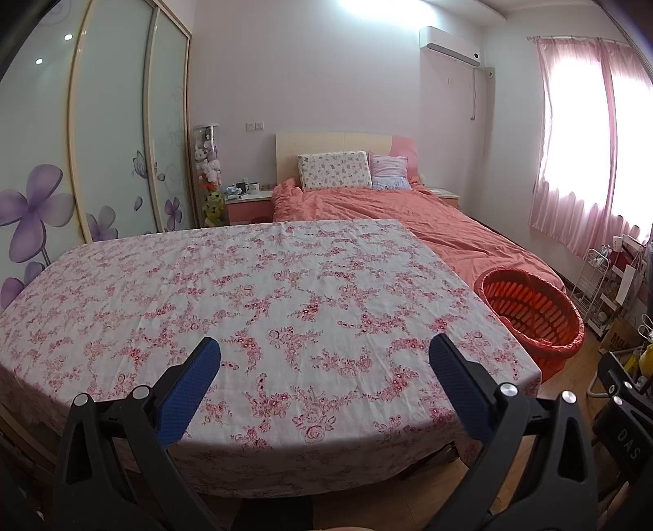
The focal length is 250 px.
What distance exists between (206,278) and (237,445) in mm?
319

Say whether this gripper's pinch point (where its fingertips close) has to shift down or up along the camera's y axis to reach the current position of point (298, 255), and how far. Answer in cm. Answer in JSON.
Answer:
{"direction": "up", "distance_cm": 5.8}

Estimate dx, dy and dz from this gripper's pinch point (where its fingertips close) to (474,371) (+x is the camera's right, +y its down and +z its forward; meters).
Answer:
(0.058, 0.006, -0.052)

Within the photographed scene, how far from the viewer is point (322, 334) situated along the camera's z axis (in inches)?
12.49

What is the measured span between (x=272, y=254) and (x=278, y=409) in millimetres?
347

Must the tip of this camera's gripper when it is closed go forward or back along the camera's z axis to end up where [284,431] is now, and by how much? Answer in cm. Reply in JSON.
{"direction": "forward", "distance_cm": 6.7}

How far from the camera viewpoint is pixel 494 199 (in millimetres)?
2620

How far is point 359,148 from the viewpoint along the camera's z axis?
232.8 cm

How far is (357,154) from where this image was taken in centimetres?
226.0

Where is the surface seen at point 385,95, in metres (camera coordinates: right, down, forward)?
(0.637, -1.827, 2.183)

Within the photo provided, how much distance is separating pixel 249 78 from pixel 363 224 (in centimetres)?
225.2

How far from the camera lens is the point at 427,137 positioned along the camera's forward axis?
248.7 cm

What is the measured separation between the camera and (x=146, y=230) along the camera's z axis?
54.59 inches

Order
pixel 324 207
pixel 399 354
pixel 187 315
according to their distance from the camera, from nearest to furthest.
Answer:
pixel 399 354 → pixel 187 315 → pixel 324 207

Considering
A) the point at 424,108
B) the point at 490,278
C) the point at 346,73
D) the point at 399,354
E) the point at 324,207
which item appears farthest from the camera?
the point at 424,108

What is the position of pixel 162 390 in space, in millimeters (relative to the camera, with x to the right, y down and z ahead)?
(-59, 45, 69)

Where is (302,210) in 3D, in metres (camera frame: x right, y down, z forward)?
(-0.151, -0.365, 1.617)

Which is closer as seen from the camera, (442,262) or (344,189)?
(442,262)

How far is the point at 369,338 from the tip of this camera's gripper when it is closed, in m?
0.197

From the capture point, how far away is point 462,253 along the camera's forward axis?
1.133 m

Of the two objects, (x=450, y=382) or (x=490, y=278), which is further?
(x=490, y=278)

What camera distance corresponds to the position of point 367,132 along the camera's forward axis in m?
2.358

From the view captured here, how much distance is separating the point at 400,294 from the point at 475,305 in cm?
13.4

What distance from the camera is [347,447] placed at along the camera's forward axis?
0.627 ft

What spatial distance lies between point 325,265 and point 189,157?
2.346 metres

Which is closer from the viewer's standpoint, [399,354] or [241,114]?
[399,354]

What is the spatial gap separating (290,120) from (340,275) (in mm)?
2284
